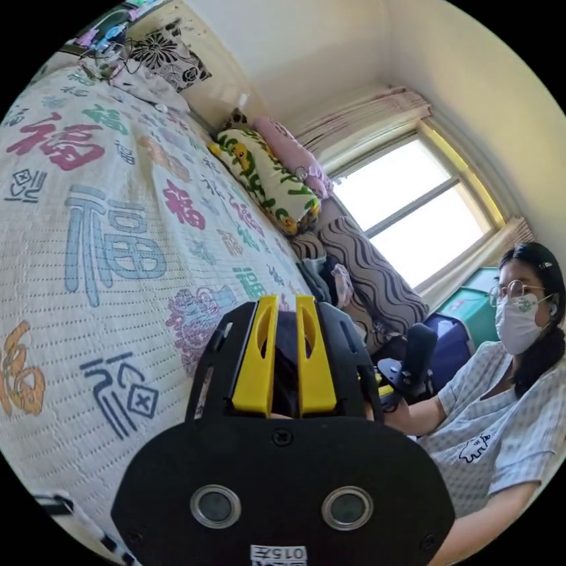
depth check: the wavy-striped cushion at column 378, row 278 vs the point at column 194, row 340, which is farther the wavy-striped cushion at column 378, row 278
Which sits in front relative to the camera, the point at column 130, row 302 or the point at column 243, row 138? the point at column 130, row 302
The point at column 358, row 257 is how far from the point at column 382, row 356, in inches? 33.1 inches
Camera-to-point at column 358, row 257 range, in inches? 58.9 inches
Give me the range from the camera to the point at column 198, row 158. [inches] 28.0 inches
